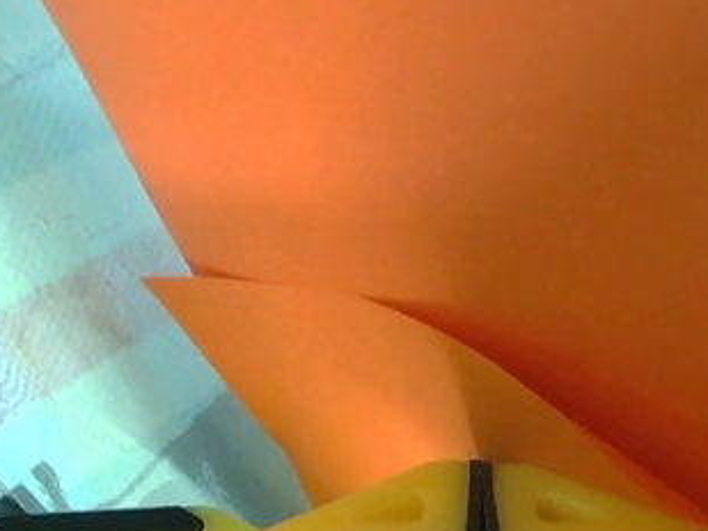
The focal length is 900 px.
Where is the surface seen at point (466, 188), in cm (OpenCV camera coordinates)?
(0.9, -0.6, 7.3)

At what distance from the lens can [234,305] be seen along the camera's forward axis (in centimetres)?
11.8

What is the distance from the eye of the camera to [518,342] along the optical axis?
79mm

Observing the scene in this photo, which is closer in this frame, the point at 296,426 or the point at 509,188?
the point at 509,188

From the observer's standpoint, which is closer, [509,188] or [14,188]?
[509,188]

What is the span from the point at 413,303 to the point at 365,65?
0.026m

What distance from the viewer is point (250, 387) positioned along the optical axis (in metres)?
0.130

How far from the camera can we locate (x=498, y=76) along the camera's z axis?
0.207 feet

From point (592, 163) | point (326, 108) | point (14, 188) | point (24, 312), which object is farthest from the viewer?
point (24, 312)

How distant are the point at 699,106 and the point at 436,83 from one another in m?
0.023

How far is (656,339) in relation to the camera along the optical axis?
0.215ft

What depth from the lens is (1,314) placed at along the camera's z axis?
0.275 m

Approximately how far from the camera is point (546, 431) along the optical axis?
83 mm

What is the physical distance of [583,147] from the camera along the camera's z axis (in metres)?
0.061

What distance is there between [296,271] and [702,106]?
0.059 metres

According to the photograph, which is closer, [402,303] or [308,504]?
[402,303]

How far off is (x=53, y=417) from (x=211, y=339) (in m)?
0.186

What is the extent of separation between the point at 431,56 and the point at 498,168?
10 millimetres

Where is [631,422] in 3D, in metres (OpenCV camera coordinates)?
(0.023, 0.013, 0.073)

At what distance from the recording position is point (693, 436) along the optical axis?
6.8cm

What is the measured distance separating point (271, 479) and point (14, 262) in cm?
10.1

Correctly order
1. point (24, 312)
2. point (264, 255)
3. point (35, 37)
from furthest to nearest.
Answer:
1. point (24, 312)
2. point (35, 37)
3. point (264, 255)

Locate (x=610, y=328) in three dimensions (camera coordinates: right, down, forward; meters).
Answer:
(0.020, 0.005, 0.069)
